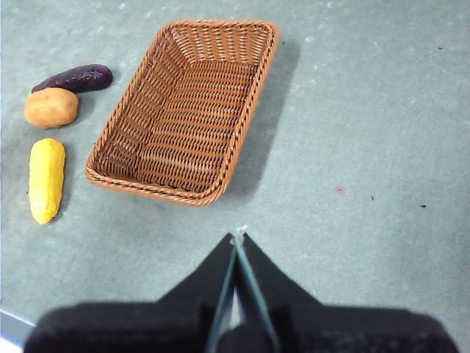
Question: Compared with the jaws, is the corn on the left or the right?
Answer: The corn? left.

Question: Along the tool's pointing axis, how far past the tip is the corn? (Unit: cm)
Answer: 30.7 cm in the pointing direction.

